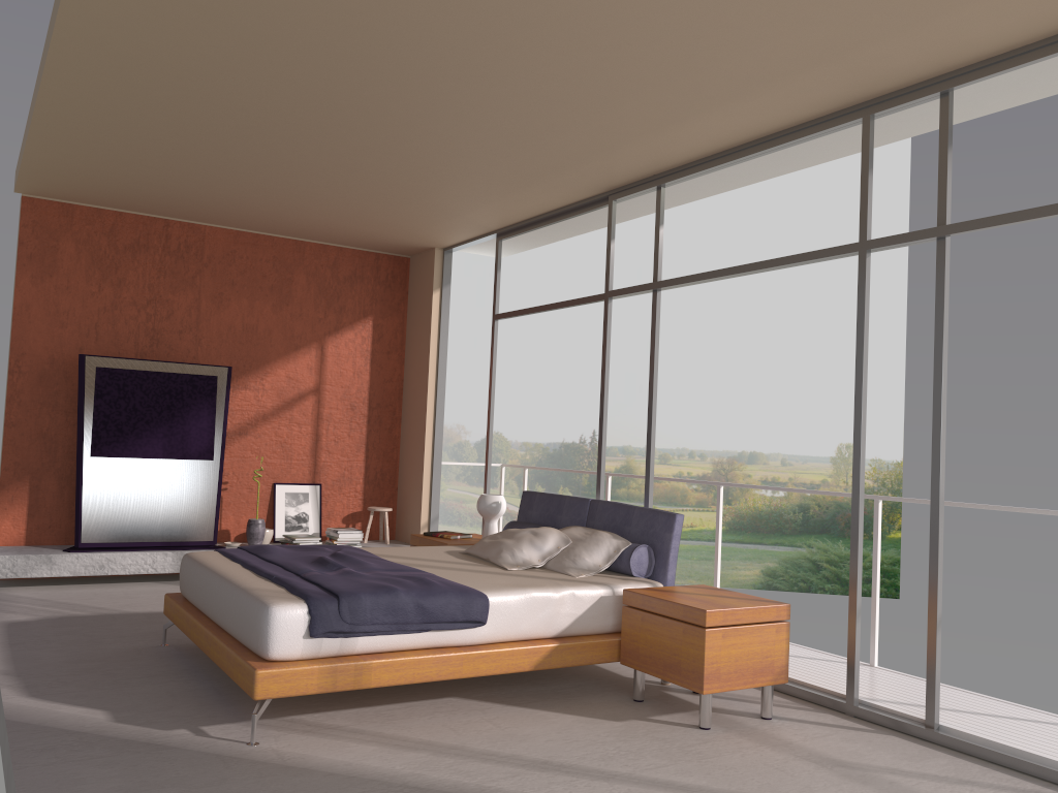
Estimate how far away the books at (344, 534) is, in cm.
855.5
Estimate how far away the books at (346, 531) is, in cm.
856.2
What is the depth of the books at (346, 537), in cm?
855.3
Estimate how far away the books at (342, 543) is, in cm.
855.6
